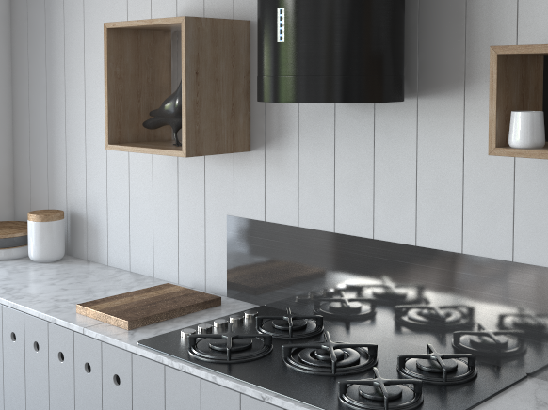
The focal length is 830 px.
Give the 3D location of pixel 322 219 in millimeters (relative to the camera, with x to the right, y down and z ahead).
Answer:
(156, 45, 2690)

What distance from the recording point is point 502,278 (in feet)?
7.46

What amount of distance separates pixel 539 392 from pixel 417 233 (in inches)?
21.6

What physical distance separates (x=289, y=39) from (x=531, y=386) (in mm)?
1088

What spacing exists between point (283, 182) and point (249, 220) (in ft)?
0.71

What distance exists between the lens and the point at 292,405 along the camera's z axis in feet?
6.81

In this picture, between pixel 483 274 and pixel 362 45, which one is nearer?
pixel 362 45

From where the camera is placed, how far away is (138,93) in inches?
119

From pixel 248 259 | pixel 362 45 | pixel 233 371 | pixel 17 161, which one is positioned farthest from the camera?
pixel 17 161

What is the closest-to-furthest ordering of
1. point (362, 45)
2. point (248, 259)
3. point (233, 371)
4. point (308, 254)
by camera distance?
point (362, 45)
point (233, 371)
point (308, 254)
point (248, 259)

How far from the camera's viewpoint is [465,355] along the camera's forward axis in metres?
2.28

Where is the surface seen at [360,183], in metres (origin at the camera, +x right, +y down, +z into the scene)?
(0.27, -0.07, 2.57)

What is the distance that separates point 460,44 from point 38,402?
1845 millimetres

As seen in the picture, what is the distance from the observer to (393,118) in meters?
2.46

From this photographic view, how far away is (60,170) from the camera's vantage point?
372 centimetres

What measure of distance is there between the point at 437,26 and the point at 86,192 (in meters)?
1.86

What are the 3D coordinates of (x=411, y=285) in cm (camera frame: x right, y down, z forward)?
(41, 23, 248)

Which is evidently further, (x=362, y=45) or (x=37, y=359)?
(x=37, y=359)

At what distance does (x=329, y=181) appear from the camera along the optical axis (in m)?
2.65

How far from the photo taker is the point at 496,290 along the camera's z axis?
229cm

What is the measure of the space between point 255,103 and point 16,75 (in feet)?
5.23

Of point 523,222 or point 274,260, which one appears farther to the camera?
point 274,260

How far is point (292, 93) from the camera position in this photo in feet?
7.11
